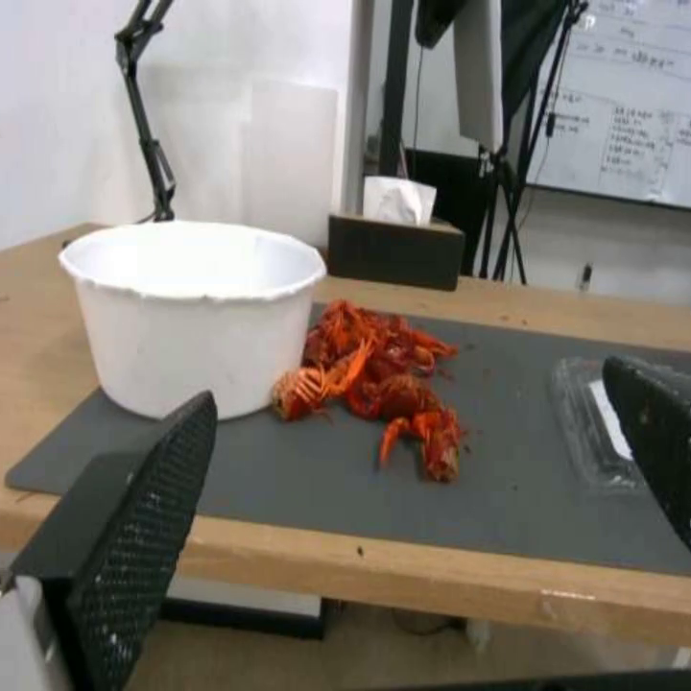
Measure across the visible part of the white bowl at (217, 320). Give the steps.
Actual size ≈ 17.8 cm
Edges: (84, 316), (307, 323)
Apparent size = √((307 − 84)² + (323 − 316)²) = 223 px
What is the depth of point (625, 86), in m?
2.459
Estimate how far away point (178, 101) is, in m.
0.832
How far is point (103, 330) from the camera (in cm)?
36.3
